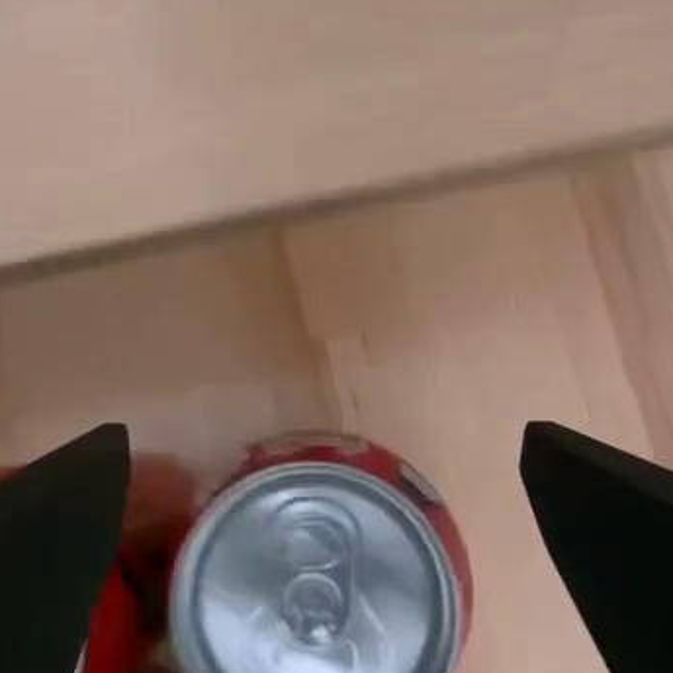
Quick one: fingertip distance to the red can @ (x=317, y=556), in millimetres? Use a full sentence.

The gap between the jaw tips and the red can @ (x=317, y=556) is about 31 millimetres.

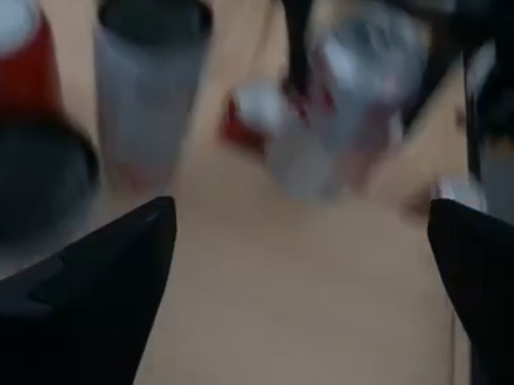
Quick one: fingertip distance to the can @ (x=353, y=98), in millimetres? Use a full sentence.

The gap between the jaw tips and the can @ (x=353, y=98) is about 136 millimetres.

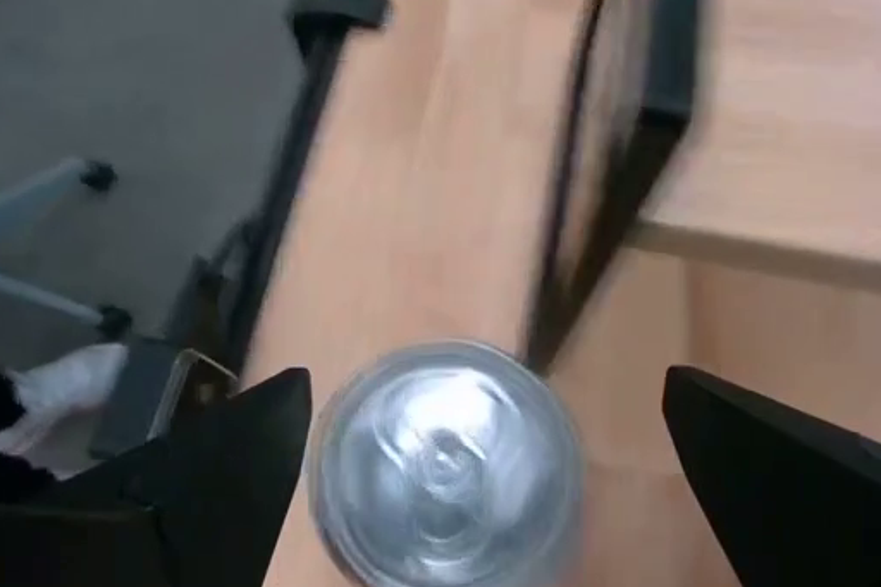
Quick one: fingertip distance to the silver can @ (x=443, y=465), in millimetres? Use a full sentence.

The gap between the jaw tips and the silver can @ (x=443, y=465) is about 22 millimetres.

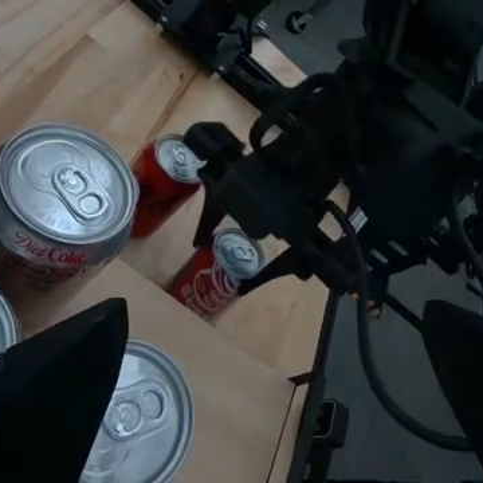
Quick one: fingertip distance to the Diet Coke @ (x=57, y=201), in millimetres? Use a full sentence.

The gap between the jaw tips and the Diet Coke @ (x=57, y=201) is about 104 millimetres.

